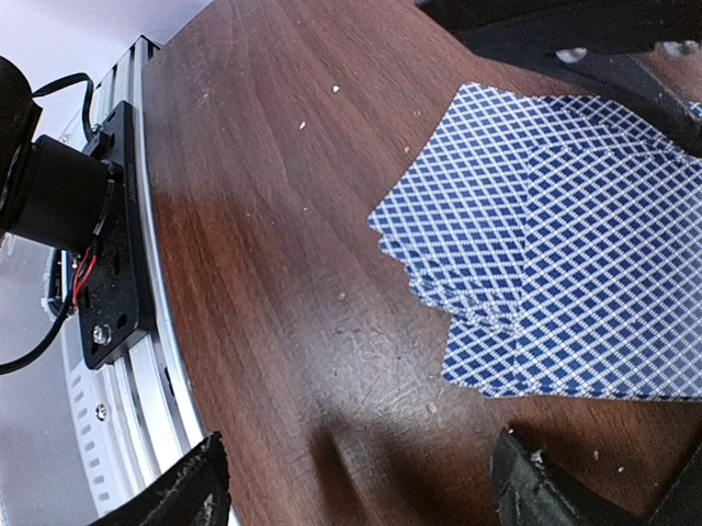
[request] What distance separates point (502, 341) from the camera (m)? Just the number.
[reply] 0.097
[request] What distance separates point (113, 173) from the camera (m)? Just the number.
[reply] 0.195
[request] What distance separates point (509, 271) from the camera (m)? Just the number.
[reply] 0.102
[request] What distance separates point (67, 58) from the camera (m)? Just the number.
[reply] 0.274
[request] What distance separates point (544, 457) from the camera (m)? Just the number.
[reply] 0.072
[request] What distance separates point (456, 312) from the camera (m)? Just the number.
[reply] 0.105
